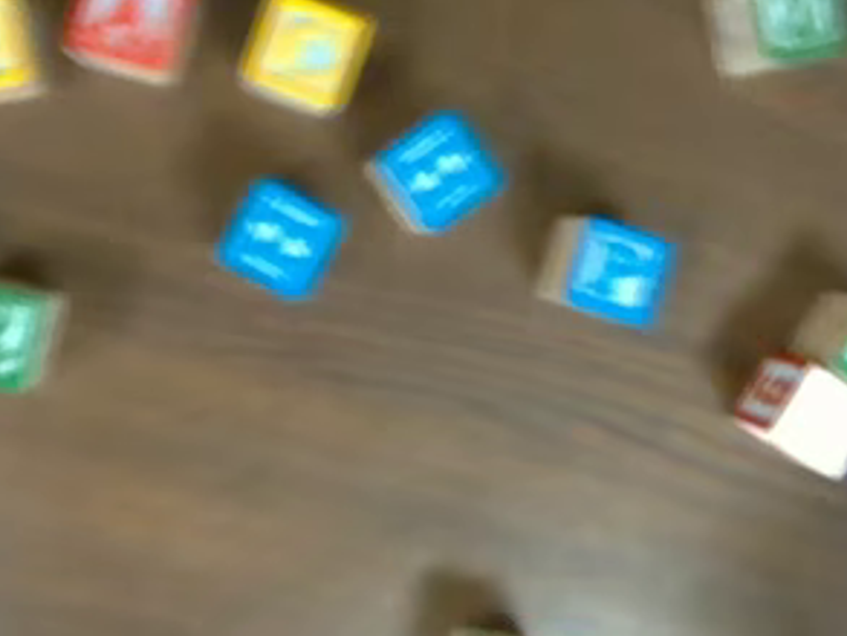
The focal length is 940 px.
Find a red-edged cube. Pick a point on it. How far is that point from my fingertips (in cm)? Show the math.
Where the fingertips would meet: pixel (378, 634), depth ≈ 9.5 cm
Red-edged cube: pixel (134, 1), depth ≈ 28.9 cm
Ahead = object depth - fingertip depth = 28.9 - 9.5 = 19.4 cm
Right of the fingertips ≈ -7.7 cm
Down from the fingertips ≈ -12.7 cm
Straight-line distance = sqrt(ahead^2 + right^2 + down^2) = sqrt(19.4^2 + (-7.7)^2 + (-12.7)^2) = 24.4 cm
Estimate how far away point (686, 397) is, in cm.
35.9
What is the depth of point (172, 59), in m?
0.299
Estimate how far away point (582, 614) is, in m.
0.361
